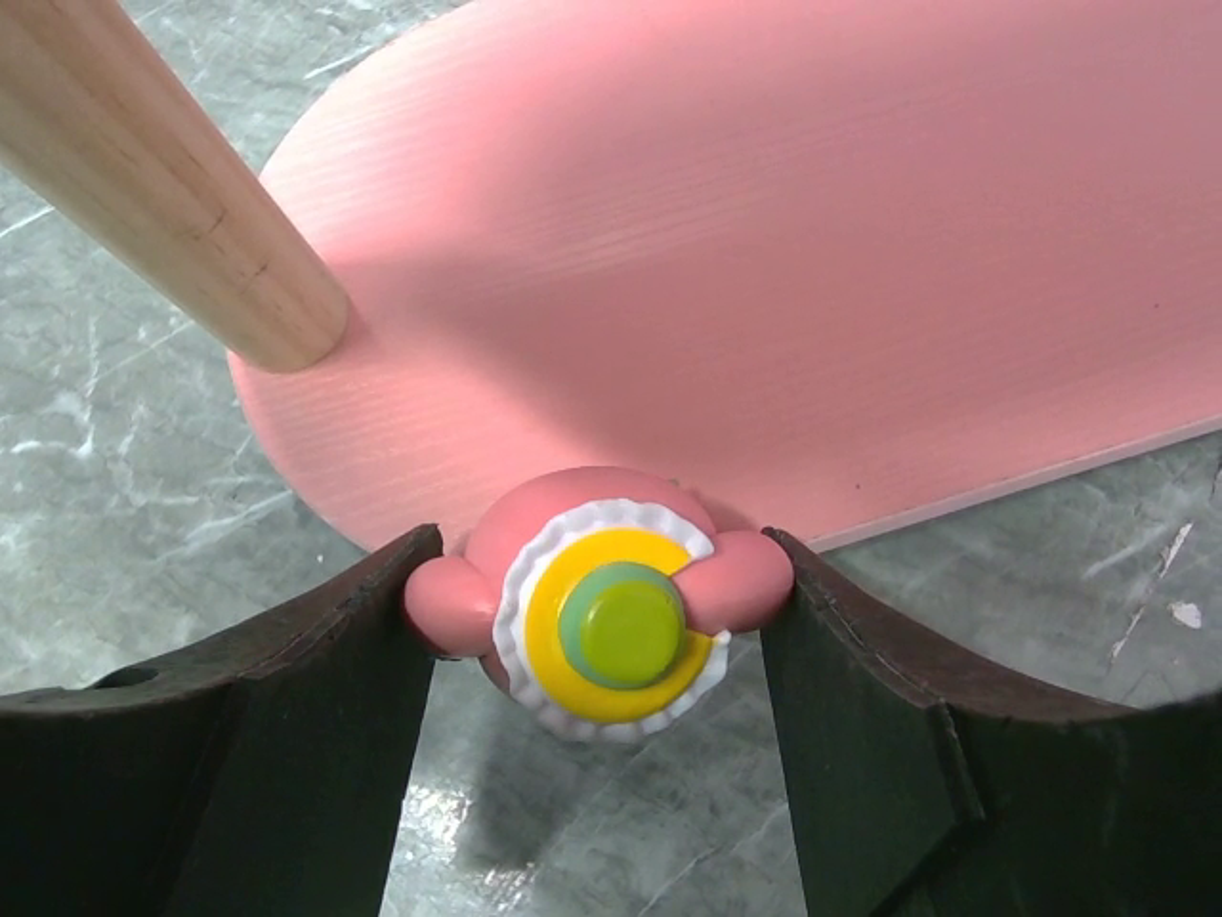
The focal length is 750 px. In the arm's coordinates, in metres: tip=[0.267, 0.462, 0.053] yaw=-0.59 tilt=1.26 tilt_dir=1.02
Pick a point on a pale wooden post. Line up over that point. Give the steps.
Pale wooden post: at (172, 191)
Going straight down, the gripper lands at: (598, 547)
Offset right in the picture ≈ -0.061 m
Offset up in the picture ≈ 0.044 m
Picture right, in the arm's axes = (cos(yaw), sin(yaw)) = (cos(-0.59), sin(-0.59)) = (0.831, -0.556)
Picture up, in the arm's axes = (-sin(yaw), cos(yaw)) = (0.556, 0.831)
Move = offset right · picture right + offset up · picture up = -0.061 · (0.831, -0.556) + 0.044 · (0.556, 0.831) = (-0.026, 0.070) m
New position = tip + move = (0.267, 0.462) + (-0.026, 0.070) = (0.241, 0.532) m
Distance to move = √((-0.026)² + 0.070²) = 0.075 m
Lined up already (within 0.02 m)? 0.075 ≥ 0.02, so no
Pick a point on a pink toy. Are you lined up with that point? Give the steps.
Pink toy: at (608, 614)
Going straight down, the gripper lands at: (598, 547)
Offset right in the picture ≈ 0.009 m
Offset up in the picture ≈ -0.021 m
Picture right, in the arm's axes = (cos(yaw), sin(yaw)) = (cos(-0.59), sin(-0.59)) = (0.831, -0.556)
Picture up, in the arm's axes = (-sin(yaw), cos(yaw)) = (0.556, 0.831)
Move = offset right · picture right + offset up · picture up = 0.009 · (0.831, -0.556) + (-0.021) · (0.556, 0.831) = (-0.004, -0.022) m
New position = tip + move = (0.267, 0.462) + (-0.004, -0.022) = (0.263, 0.440) m
Distance to move = √((-0.004)² + (-0.022)²) = 0.022 m
Lined up (within 0.02 m)? 0.022 ≥ 0.02, so no
